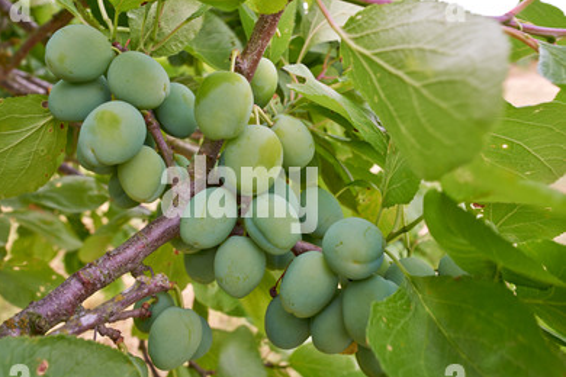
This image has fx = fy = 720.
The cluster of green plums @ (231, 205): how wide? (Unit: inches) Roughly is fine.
6 inches
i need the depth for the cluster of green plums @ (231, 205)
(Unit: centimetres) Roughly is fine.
43 centimetres
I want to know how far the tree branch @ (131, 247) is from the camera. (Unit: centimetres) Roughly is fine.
43 centimetres
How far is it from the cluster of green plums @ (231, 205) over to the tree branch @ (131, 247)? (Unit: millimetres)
65 millimetres
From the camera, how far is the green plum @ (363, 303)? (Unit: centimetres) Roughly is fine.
40 centimetres
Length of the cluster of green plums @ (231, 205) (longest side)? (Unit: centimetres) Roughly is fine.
28 centimetres
